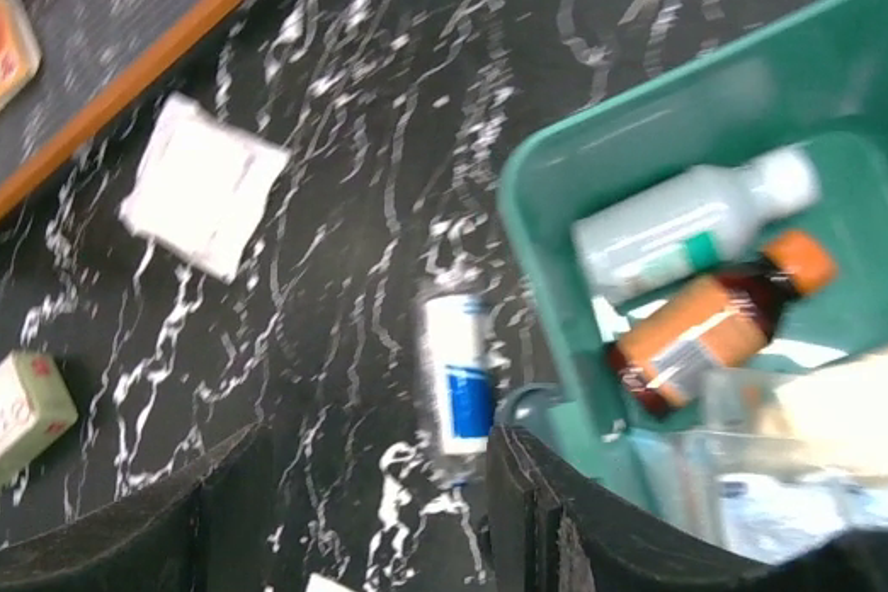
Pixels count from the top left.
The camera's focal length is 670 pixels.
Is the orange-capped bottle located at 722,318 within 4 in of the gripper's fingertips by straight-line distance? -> nope
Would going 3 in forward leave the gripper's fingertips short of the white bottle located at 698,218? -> yep
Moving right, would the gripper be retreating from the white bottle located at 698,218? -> nope
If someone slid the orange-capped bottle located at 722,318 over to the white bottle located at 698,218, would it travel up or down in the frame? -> up
